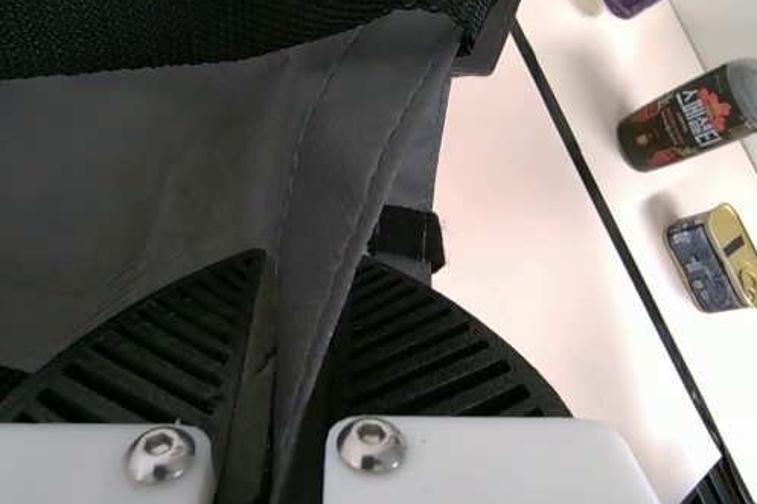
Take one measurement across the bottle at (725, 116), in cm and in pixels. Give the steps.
True size: about 6.2 cm
Endpoints: (709, 74), (734, 140)
Size in pixels = sqrt((734 - 709)^2 + (140 - 74)^2) = 71 px
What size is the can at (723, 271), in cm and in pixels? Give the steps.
True size: about 9.3 cm
Endpoints: (695, 216), (742, 308)
Size in pixels = sqrt((742 - 695)^2 + (308 - 216)^2) = 103 px
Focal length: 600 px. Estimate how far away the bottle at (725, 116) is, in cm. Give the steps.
Distance = focal length * true size / size in pixels = 600 * 6.2 / 71 = 52.4 cm
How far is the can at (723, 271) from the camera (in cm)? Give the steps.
Distance = focal length * true size / size in pixels = 600 * 9.3 / 103 = 54.2 cm
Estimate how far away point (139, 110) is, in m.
0.222
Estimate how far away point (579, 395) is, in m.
0.467
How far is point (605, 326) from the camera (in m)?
0.504
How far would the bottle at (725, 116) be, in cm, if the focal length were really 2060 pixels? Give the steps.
Distance = focal length * true size / size in pixels = 2060 * 6.2 / 71 = 179.9 cm
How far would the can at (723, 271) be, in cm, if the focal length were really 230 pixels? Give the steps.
Distance = focal length * true size / size in pixels = 230 * 9.3 / 103 = 20.8 cm
